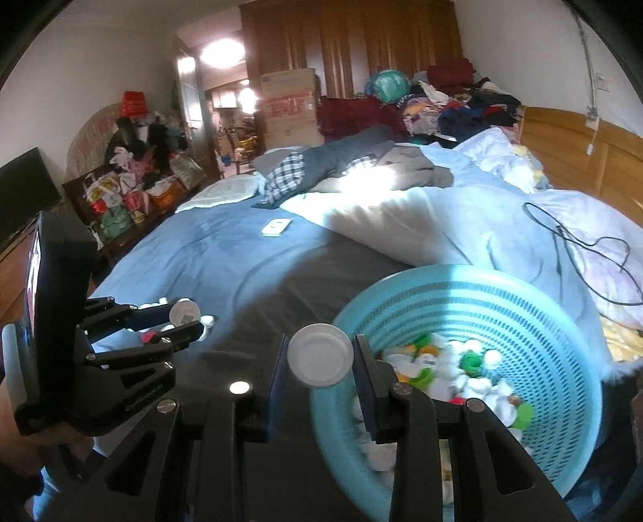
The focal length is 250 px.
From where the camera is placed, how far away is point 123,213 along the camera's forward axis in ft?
3.980

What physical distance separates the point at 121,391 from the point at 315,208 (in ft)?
2.377

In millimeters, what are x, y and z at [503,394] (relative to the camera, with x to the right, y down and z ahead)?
(249, 156, 230)

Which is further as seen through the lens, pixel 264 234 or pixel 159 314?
pixel 264 234

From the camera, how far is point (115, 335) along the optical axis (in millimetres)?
388

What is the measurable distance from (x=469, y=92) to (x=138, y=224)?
2391 millimetres

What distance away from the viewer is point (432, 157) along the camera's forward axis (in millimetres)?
972

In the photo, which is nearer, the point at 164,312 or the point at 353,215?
the point at 164,312

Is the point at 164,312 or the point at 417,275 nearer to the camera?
the point at 164,312

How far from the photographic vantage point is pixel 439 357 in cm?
28.1

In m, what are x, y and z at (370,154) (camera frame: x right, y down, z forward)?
(0.216, -0.488, 0.878)

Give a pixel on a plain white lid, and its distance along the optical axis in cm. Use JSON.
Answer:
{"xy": [320, 355], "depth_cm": 11.0}

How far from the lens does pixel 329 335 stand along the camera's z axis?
114mm

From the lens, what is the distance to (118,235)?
3.899 ft

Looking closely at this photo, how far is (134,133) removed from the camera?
121.3cm

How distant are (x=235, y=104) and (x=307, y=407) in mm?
4831

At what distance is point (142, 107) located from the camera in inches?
51.57

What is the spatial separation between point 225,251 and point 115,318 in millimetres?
510
